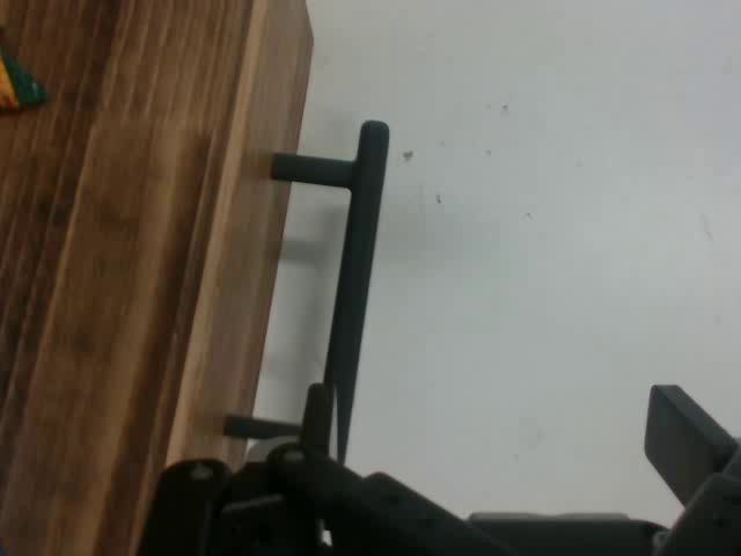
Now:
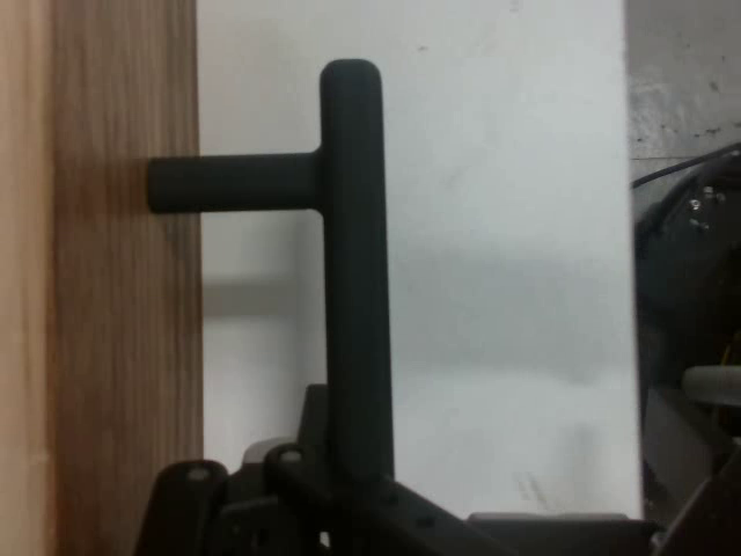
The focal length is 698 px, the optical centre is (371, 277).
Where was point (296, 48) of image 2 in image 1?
[678, 144]
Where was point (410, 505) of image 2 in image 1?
on the gripper
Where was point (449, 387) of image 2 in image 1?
out of view
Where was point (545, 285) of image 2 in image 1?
out of view
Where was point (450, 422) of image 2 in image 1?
out of view
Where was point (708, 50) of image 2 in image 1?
out of view
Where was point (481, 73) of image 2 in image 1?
out of view
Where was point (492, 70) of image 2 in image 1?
out of view
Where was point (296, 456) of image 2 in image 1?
on the gripper
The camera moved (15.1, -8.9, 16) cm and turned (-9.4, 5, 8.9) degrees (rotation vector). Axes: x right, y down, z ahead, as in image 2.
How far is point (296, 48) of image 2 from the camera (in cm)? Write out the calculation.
Same point in image 1: (678, 144)
Lens distortion: small
Without the rotation = (678, 144) rotated by (9.4, -5, -8.9) degrees = (588, -16)
Disparity in x = 588 - 296 = 292 px
Pixels from centre = 588 - 371 = 217 px
Depth = (focal length × move right - pixels from centre × move ahead) / disparity = (698 × 15.1 - 217 × 16) / 292 = (10539.8 - 3472) / 292 = 7067.8 / 292 = 24.2 cm
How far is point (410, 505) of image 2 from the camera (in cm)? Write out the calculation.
Same point in image 1: it moves with the camera, so can't triangulate
Depth ≈ 10.7 cm
